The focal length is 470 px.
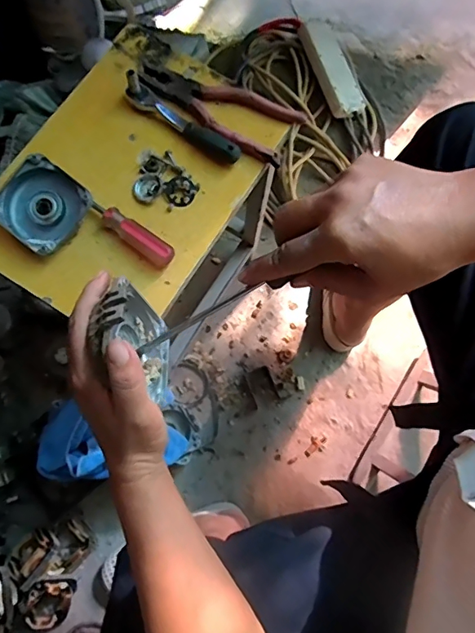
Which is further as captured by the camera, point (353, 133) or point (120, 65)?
point (353, 133)

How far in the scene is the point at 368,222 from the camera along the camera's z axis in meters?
0.28

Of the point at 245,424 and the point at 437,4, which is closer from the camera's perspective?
the point at 245,424

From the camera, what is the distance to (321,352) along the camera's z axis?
0.92 meters

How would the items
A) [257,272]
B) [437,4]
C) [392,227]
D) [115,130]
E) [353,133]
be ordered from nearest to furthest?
[392,227] → [257,272] → [115,130] → [353,133] → [437,4]

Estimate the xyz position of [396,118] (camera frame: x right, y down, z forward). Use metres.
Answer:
(0.348, -0.433, 1.034)

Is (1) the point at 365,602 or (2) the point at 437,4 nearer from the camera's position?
(1) the point at 365,602

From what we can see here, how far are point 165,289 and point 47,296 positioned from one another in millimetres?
118

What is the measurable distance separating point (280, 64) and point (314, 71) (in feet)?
0.29

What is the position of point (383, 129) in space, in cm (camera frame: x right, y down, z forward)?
(31.8, -40.8, 102.9)

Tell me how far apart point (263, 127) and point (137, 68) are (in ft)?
0.53

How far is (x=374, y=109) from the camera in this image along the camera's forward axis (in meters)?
1.03

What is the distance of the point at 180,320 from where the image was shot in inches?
37.29

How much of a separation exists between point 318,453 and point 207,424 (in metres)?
0.21

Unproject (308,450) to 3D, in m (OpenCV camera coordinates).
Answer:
(0.132, 0.248, 0.873)

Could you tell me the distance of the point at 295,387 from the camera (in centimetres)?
89.7

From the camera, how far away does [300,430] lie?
883mm

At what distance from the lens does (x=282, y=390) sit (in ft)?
2.94

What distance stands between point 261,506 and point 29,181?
65.5 centimetres

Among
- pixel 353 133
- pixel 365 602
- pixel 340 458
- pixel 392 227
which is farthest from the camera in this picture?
pixel 353 133

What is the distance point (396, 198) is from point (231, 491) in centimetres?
69.8

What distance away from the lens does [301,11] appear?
1.15 meters

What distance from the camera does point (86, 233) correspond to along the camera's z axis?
0.50 metres
